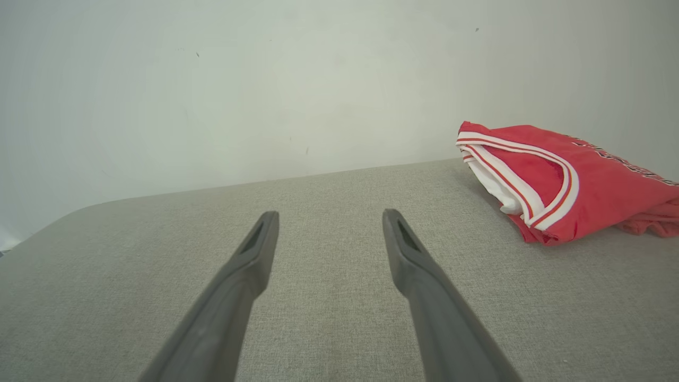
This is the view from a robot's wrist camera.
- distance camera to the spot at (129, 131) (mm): 640
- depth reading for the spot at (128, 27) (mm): 525
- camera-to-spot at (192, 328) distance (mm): 59
